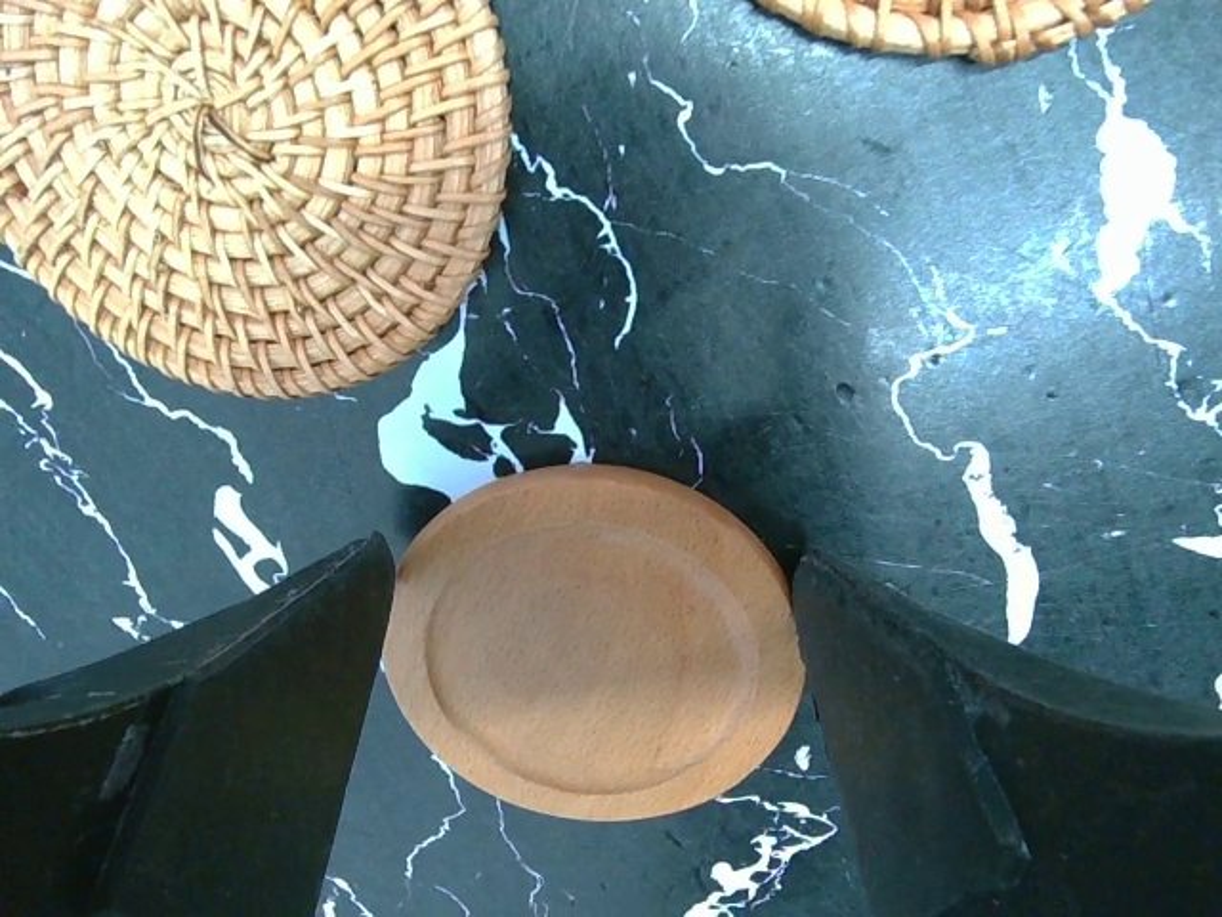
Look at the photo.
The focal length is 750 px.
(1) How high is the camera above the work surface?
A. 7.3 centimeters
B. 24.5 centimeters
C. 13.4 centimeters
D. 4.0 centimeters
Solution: C
